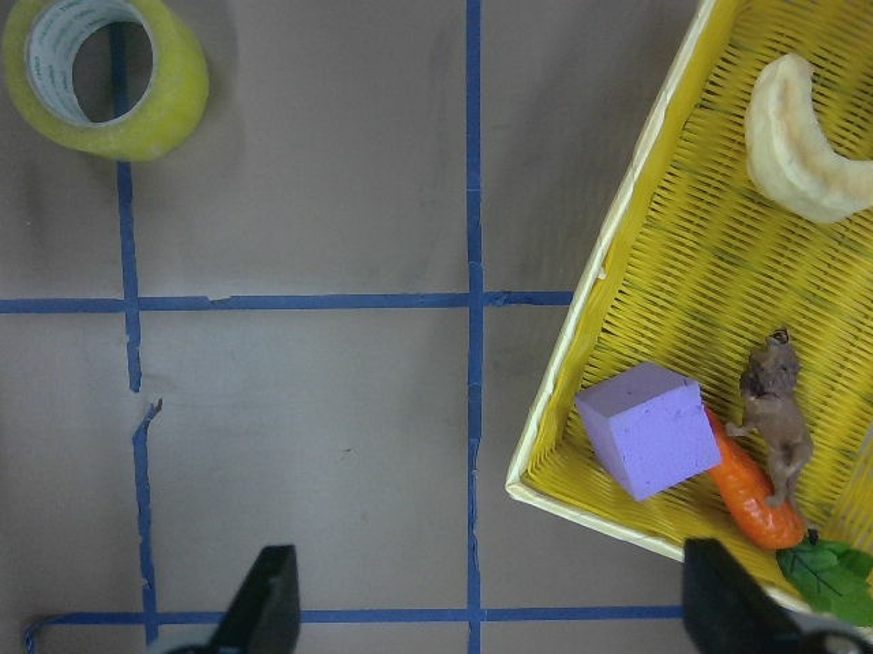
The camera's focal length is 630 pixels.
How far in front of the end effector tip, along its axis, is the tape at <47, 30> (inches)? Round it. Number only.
10
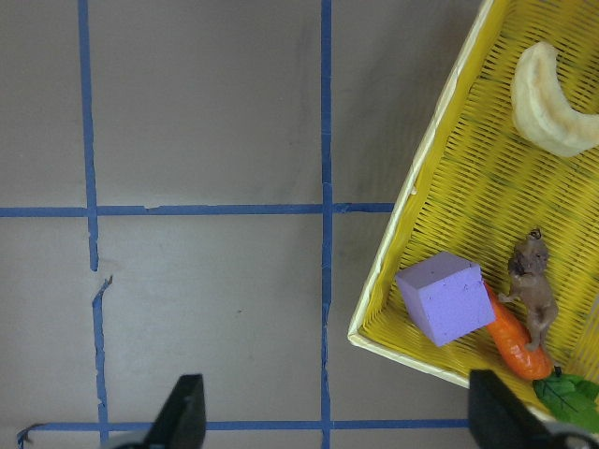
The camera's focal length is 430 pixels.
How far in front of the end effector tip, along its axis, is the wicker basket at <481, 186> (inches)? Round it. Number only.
12
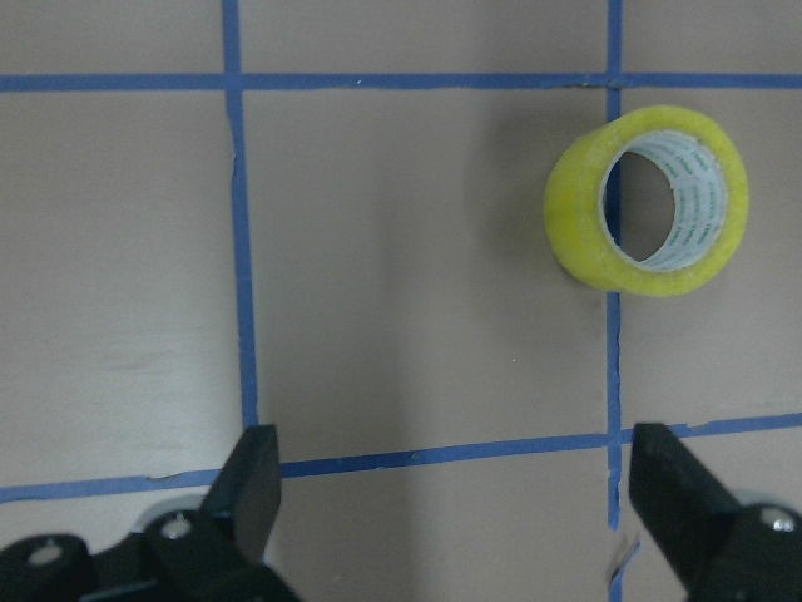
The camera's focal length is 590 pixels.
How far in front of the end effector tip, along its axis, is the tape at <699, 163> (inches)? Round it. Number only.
9
